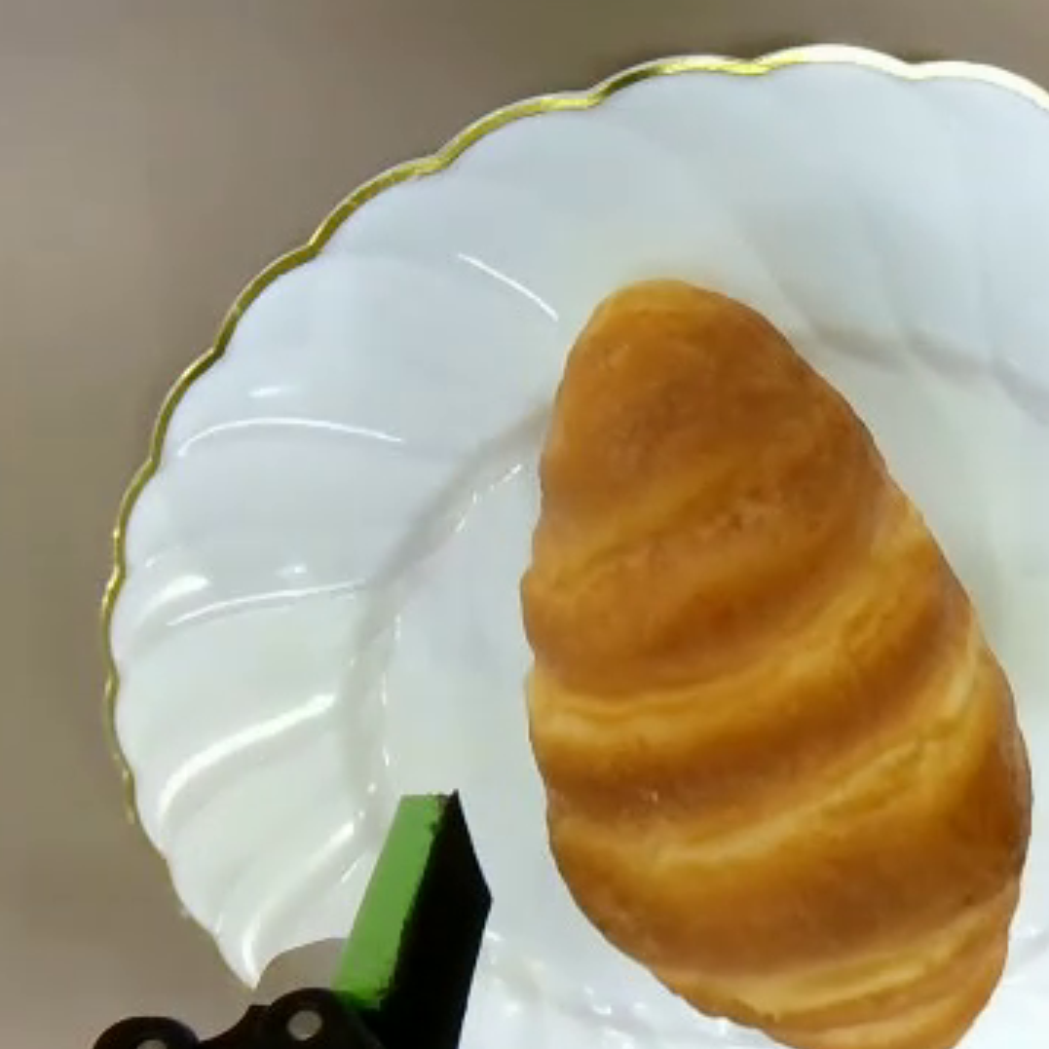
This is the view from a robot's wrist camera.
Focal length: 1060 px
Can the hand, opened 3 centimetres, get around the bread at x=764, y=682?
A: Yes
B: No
B
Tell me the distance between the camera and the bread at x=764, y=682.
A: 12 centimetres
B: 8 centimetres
A
